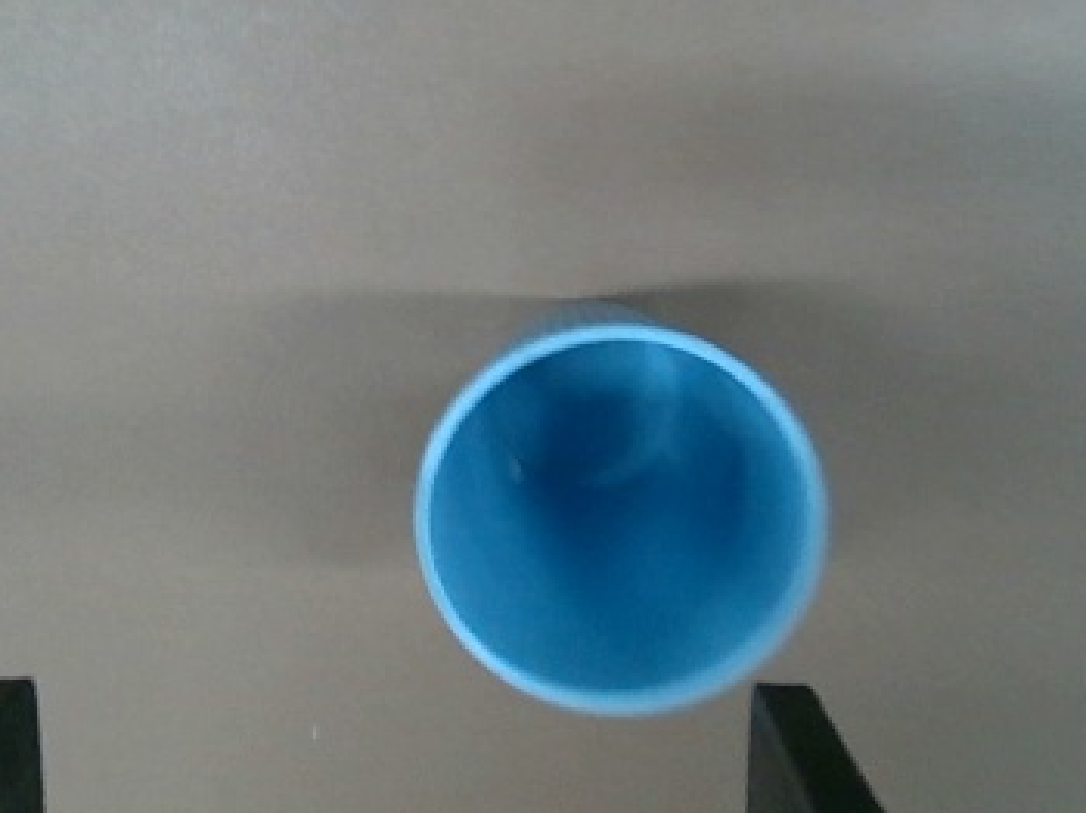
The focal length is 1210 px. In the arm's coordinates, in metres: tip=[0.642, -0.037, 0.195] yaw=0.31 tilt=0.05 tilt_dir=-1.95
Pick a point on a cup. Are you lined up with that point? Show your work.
Cup: pixel (622, 488)
Spot straight below the gripper: (436, 529)
Offset right in the picture: about 0.049 m
Offset up in the picture: about -0.019 m (as if seen from straight overhead; perspective puts the point's pixel above the landing spot)
Picture right, in the arm's axes = (cos(yaw), sin(yaw)) = (cos(0.31), sin(0.31)) = (0.952, 0.305)
Picture up, in the arm's axes = (-sin(yaw), cos(yaw)) = (-0.305, 0.952)
Move = offset right * picture right + offset up * picture up = 0.049 * (0.952, 0.305) + (-0.019) * (-0.305, 0.952) = (0.052, -0.003) m
Target = tip + move = (0.642, -0.037) + (0.052, -0.003) = (0.694, -0.040) m
Distance to move = sqrt(0.052^2 + (-0.003)^2) = 0.052 m
Lined up (within 0.02 m)? 0.052 >= 0.02, so no
